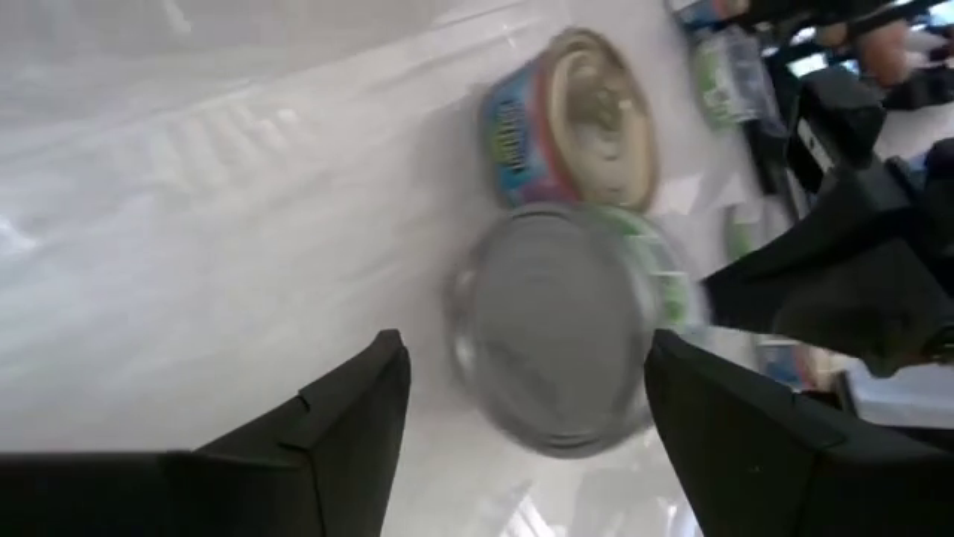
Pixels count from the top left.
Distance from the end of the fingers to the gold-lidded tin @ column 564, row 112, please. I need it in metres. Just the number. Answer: 0.121
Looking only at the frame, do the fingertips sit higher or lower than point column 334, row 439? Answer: higher
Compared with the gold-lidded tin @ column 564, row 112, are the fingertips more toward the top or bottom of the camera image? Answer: bottom
